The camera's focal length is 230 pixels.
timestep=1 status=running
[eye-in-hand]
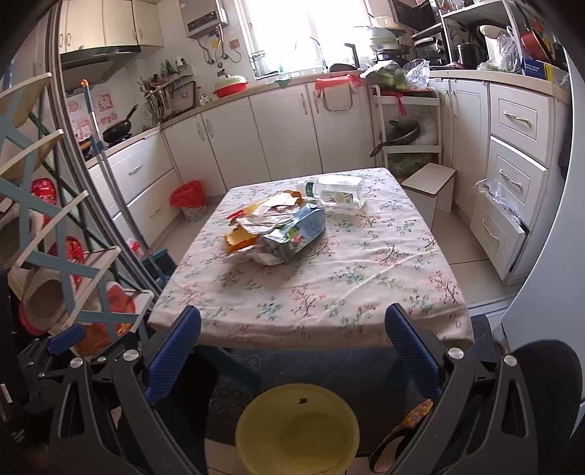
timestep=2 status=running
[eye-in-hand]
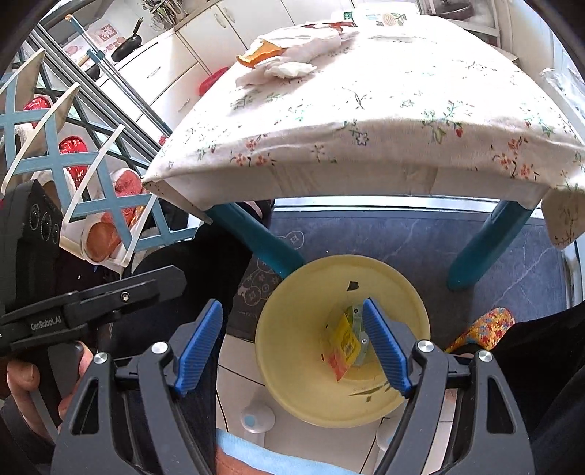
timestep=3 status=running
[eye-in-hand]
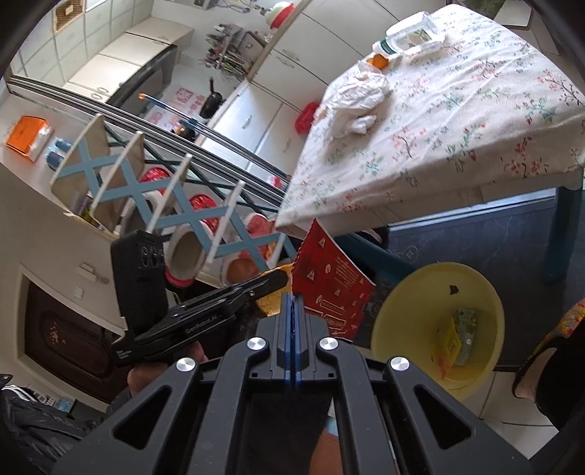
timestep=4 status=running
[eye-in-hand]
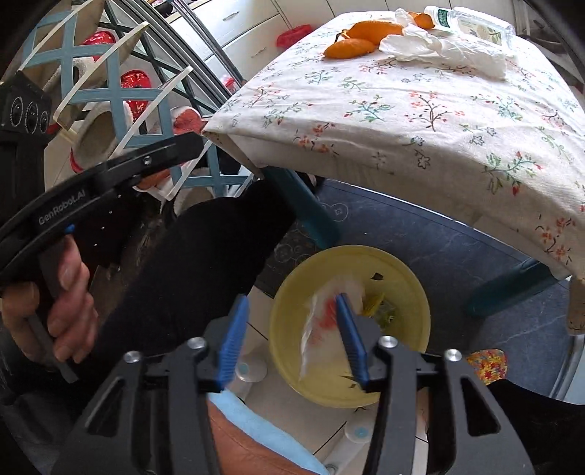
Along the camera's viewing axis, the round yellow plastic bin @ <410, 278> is 24.8 cm out.
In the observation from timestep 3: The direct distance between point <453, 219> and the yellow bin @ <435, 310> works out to 29.0 cm.
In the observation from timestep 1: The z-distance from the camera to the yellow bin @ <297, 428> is 43.7 cm.
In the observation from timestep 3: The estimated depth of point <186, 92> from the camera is 160.1 cm.
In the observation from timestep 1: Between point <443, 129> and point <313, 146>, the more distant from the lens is point <313, 146>.
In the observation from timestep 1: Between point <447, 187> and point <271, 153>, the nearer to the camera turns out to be point <447, 187>.
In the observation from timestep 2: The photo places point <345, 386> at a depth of 34.7 cm.
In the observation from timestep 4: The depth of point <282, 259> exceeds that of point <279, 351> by 35.0 cm.
